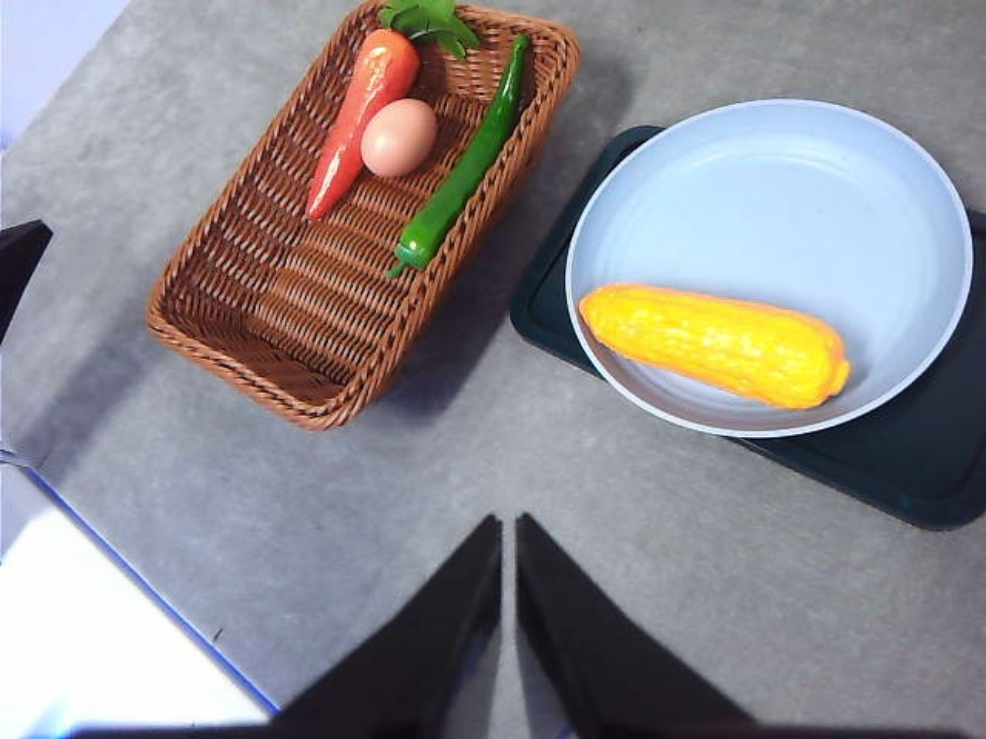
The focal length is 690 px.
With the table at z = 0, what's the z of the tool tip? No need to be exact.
I'd estimate 25 cm.
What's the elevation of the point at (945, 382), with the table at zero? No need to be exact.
It's 0 cm up.
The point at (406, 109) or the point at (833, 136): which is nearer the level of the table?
It's the point at (833, 136).
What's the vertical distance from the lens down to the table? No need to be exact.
It's 37 cm up.
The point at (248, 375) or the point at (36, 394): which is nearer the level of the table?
It's the point at (36, 394).
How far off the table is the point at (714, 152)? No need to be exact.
It's 2 cm up.
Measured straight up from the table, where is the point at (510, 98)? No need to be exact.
It's 4 cm up.
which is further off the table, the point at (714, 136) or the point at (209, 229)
The point at (209, 229) is higher.
